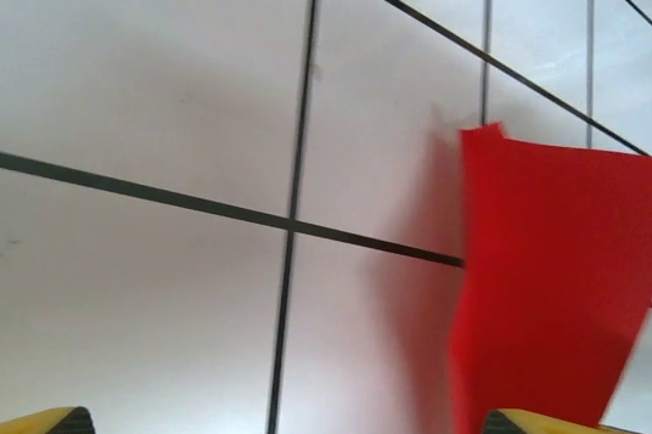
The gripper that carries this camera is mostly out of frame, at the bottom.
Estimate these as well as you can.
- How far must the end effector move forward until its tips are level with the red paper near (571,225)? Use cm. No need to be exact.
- 10 cm forward.
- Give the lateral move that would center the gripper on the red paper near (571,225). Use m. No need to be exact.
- Should be 0.11 m to the right.
